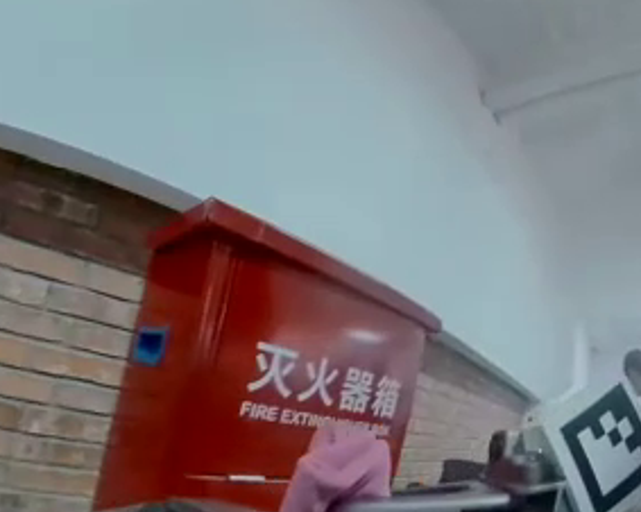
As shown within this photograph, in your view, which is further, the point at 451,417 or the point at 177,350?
the point at 451,417

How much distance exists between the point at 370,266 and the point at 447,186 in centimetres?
60.5

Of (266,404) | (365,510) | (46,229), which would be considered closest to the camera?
(365,510)

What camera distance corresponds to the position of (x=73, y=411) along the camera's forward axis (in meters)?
0.468

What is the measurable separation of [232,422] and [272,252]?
148 millimetres

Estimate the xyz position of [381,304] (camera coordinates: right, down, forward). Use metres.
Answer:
(0.068, 0.052, 0.403)

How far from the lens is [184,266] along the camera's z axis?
0.984ft

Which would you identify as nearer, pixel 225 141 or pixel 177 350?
pixel 177 350

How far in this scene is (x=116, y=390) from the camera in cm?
53.9

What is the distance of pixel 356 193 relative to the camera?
920 mm

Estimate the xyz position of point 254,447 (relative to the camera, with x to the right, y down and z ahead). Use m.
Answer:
(-0.046, 0.163, 0.266)

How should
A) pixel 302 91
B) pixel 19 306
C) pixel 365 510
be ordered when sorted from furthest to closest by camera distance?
pixel 302 91, pixel 19 306, pixel 365 510

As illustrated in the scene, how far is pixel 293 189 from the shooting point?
2.481ft

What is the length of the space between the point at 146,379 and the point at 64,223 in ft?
1.414

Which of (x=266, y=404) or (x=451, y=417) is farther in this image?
(x=451, y=417)

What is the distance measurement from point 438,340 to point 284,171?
1.102 meters

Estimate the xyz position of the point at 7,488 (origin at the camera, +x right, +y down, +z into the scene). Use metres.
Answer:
(-0.521, 0.414, 0.337)

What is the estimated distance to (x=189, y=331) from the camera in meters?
0.253

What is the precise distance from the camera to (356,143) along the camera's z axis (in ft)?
3.122

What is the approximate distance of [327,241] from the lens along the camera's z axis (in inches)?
32.16

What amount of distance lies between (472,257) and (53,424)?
1.522 m

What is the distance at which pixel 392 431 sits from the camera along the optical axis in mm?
413

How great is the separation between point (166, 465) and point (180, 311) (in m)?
0.131
